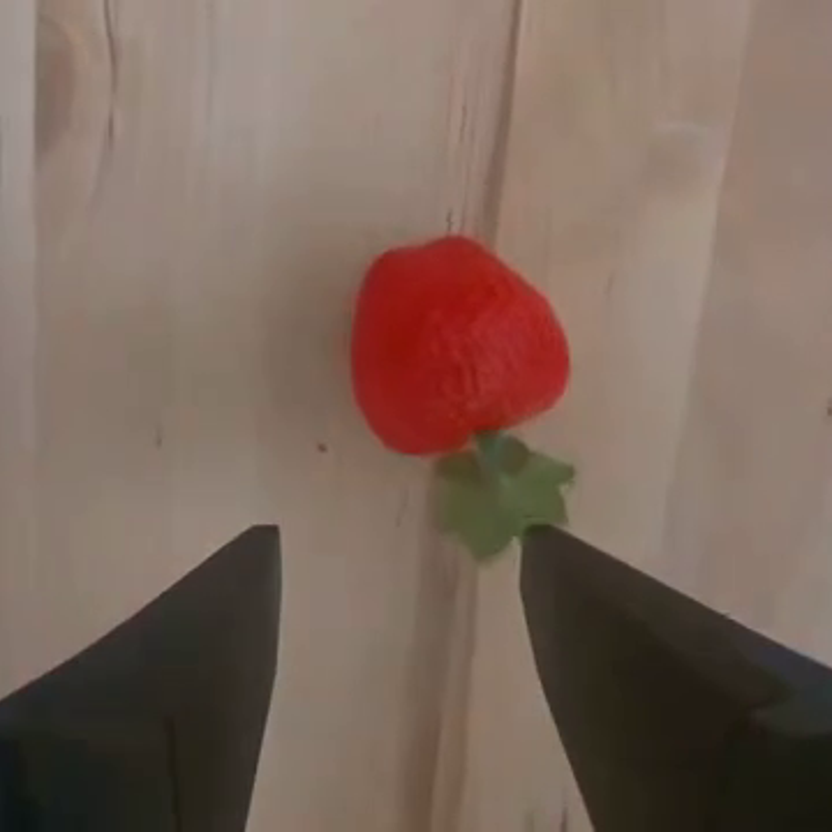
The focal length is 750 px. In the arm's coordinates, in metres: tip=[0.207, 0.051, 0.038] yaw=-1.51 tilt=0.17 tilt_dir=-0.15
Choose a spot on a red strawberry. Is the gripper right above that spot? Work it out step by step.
Red strawberry: pixel (458, 347)
Spot straight below the gripper: (383, 461)
Gap right in the picture ≈ 0.010 m
Gap up in the picture ≈ 0.026 m
Picture right, in the arm's axes = (cos(yaw), sin(yaw)) = (cos(-1.51), sin(-1.51)) = (0.061, -0.998)
Picture up, in the arm's axes = (-sin(yaw), cos(yaw)) = (0.998, 0.061)
Move = gap right × picture right + gap up × picture up = 0.010 × (0.061, -0.998) + 0.026 × (0.998, 0.061) = (0.027, -0.008) m
Goal = tip + move = (0.207, 0.051) + (0.027, -0.008) = (0.234, 0.043) m
Length of the move = √(0.027² + (-0.008)²) = 0.028 m
Lined up (within 0.02 m)? 0.028 ≥ 0.02, so no
